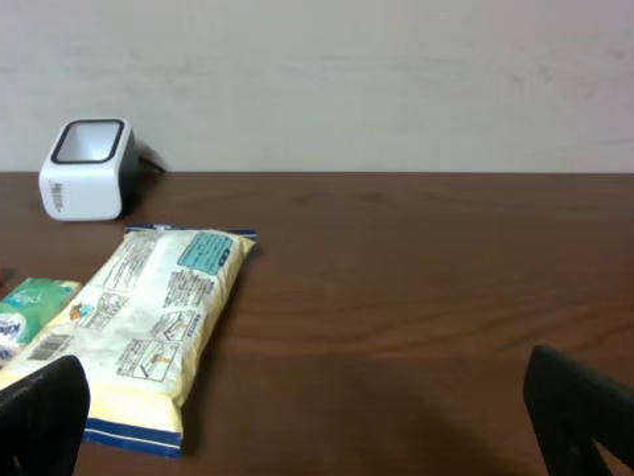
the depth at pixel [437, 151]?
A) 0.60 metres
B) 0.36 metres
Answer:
A
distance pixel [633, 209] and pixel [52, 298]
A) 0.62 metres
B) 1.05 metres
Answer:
A
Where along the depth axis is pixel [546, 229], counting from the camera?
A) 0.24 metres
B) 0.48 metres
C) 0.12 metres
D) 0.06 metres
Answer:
B
